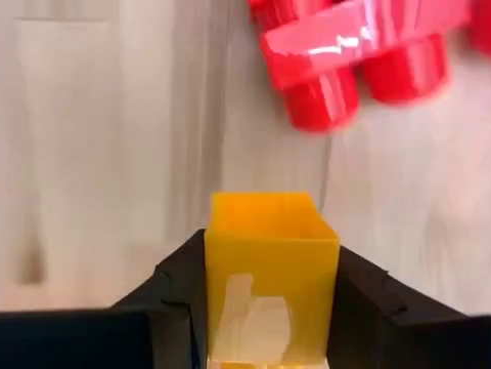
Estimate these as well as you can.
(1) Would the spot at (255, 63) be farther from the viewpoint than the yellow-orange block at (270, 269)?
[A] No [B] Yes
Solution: B
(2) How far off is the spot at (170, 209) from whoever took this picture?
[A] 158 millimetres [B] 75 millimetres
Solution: A
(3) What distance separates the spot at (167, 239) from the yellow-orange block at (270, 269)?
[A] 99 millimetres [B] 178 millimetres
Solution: A
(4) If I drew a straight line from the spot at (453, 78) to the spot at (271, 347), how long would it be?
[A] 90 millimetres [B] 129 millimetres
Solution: B
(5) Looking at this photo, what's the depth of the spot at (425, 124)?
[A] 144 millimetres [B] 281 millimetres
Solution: A
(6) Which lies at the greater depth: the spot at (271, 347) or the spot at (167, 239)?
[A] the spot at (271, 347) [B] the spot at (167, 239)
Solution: B
